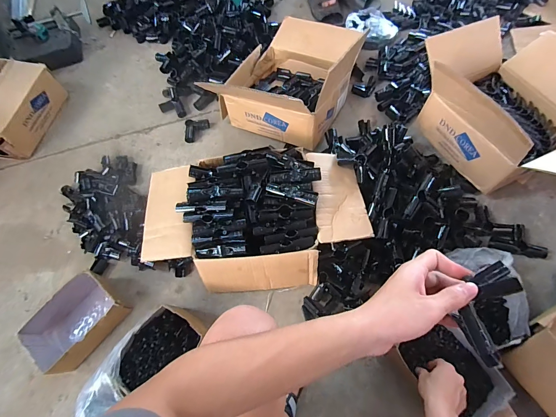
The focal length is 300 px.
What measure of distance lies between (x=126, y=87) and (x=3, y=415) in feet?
3.53

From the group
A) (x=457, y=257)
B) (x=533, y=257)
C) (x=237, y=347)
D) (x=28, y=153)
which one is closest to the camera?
(x=237, y=347)

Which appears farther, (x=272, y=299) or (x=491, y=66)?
(x=491, y=66)

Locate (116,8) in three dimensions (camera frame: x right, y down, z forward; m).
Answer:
(-0.707, -0.879, 1.317)

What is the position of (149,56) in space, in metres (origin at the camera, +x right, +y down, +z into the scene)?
(-0.540, -0.638, 1.264)

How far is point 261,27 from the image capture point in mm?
1229

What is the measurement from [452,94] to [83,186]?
3.633ft

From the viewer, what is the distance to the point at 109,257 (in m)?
0.88

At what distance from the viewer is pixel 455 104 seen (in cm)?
80.0

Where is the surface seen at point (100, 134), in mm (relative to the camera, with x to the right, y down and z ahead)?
(-650, -270, 1099)

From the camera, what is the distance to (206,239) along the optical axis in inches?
29.10

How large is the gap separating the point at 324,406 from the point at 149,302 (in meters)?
0.53

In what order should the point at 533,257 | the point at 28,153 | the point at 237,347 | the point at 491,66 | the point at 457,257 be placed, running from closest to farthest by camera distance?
the point at 237,347 < the point at 457,257 < the point at 533,257 < the point at 491,66 < the point at 28,153

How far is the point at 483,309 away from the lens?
754 millimetres

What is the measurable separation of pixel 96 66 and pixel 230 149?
0.72 meters

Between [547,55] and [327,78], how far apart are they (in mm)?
700

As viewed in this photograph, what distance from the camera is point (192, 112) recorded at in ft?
3.61

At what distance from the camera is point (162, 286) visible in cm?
84.7

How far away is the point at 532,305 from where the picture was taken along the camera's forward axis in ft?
2.56

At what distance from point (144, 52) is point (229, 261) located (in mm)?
1046

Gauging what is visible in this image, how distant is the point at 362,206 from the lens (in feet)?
2.57

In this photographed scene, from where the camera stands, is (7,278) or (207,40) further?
(207,40)

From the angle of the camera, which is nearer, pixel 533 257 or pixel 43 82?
pixel 533 257
